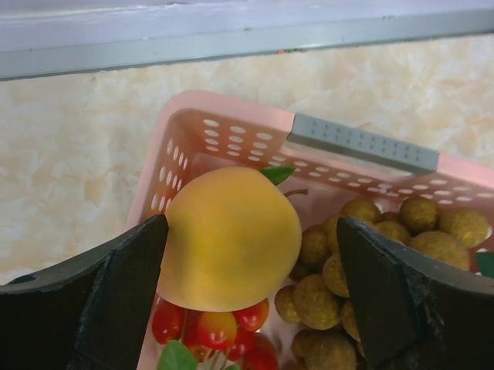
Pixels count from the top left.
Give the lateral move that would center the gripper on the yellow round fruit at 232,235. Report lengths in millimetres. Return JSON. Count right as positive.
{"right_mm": -10}
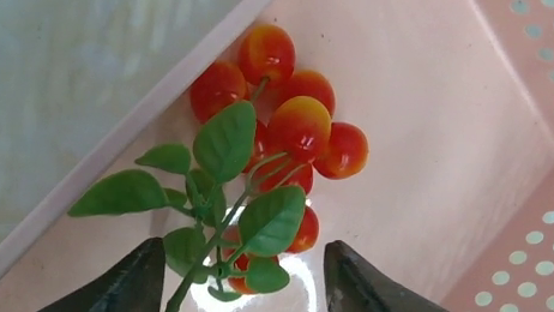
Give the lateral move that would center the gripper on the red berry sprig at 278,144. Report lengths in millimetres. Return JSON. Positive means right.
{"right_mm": 12}
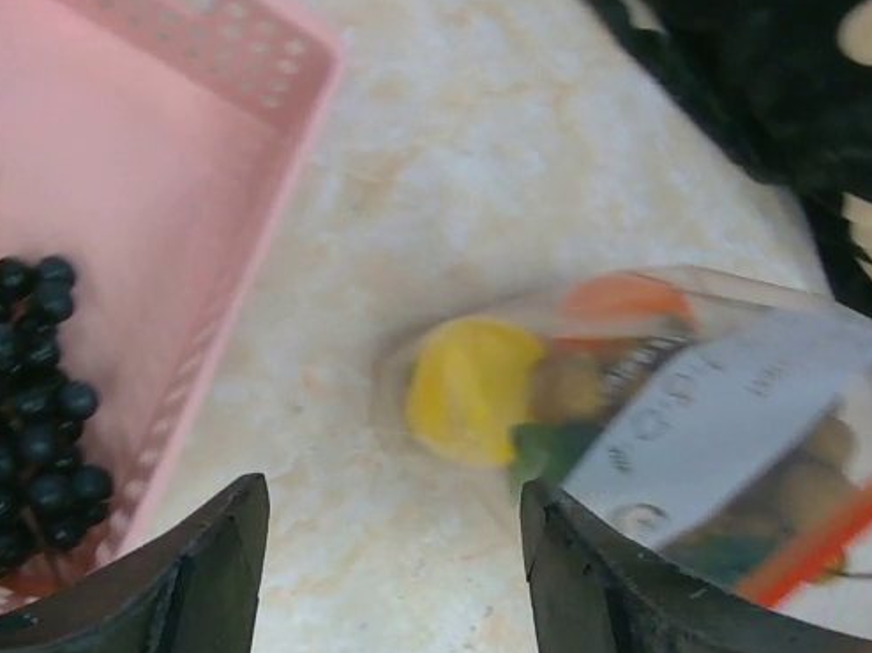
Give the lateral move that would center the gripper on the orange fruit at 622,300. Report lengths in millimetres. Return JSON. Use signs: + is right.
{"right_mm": 107}
